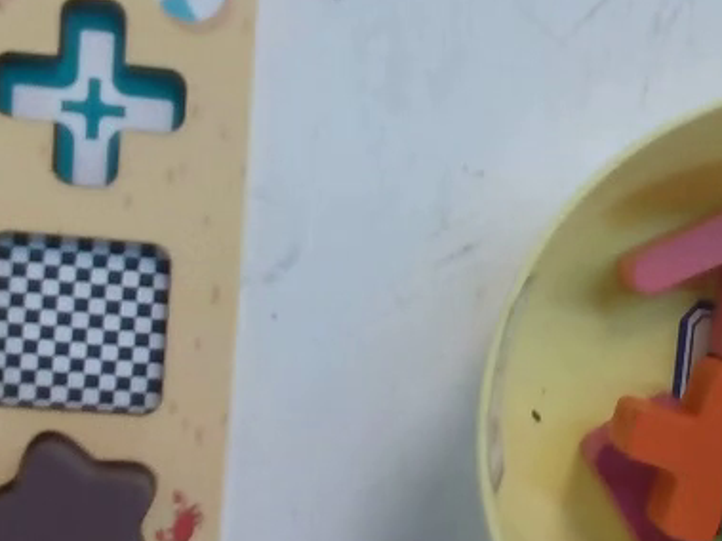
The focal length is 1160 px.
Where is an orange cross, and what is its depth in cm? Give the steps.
Location: (682, 440)
Opposite edges: (650, 517), (706, 359)
Size in the image = sqrt((706 - 650)**2 + (517 - 359)**2) = 168 px
Real size ~ 3.2 cm
Depth = focal length * real size / size in the image = 1160 * 3.2 / 168 = 22.1 cm
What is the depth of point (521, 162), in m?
0.227
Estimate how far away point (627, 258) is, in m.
0.223
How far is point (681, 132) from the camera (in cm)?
19.8
